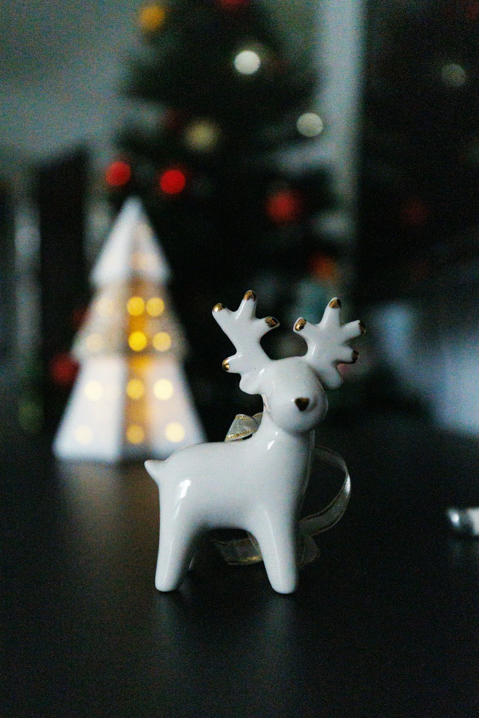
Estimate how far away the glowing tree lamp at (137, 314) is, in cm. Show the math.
Edges: (124, 202), (174, 451)
True size ~ 14.6 cm
Size in pixels = sqrt((174 - 124)**2 + (451 - 202)**2) = 254 px
Focal length ~ 710 px
Distance = focal length * true size / size in pixels = 710 * 14.6 / 254 = 40.8 cm
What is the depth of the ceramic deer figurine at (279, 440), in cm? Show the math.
Edges: (251, 290), (171, 590)
True size ~ 9.2 cm
Size in pixels = sqrt((251 - 171)**2 + (590 - 290)**2) = 310 px
Distance = focal length * true size / size in pixels = 710 * 9.2 / 310 = 21.1 cm
